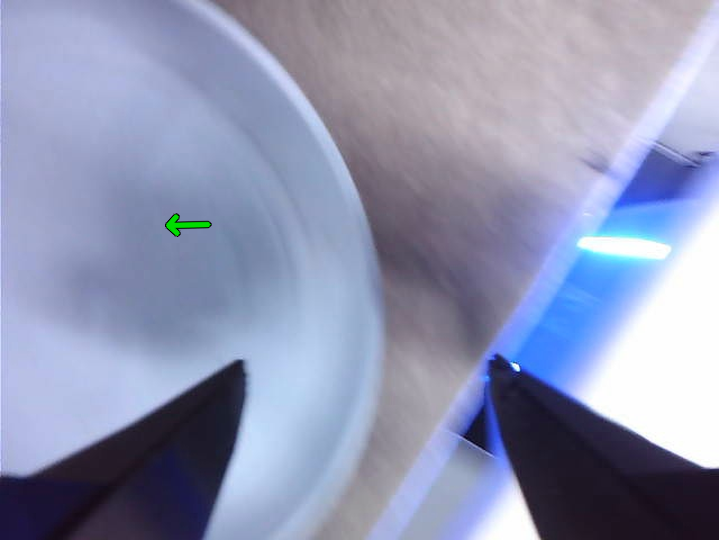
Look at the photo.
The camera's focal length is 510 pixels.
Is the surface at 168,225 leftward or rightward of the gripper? left
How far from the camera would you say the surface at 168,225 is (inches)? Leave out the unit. 6.4
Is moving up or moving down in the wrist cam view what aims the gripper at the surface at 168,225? up
